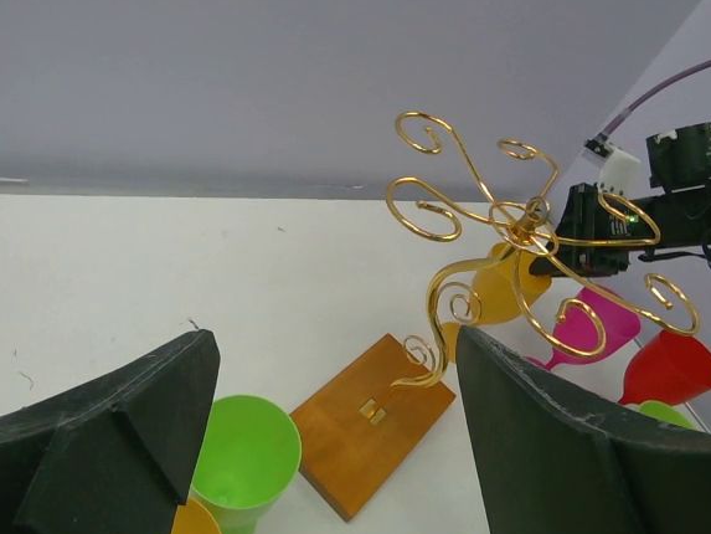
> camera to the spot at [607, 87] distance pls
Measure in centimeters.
Around 89.0 cm
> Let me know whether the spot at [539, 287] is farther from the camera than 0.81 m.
No
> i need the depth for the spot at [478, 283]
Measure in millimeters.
Around 613 mm
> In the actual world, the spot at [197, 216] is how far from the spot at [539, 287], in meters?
Around 0.475 m
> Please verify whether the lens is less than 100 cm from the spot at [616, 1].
Yes
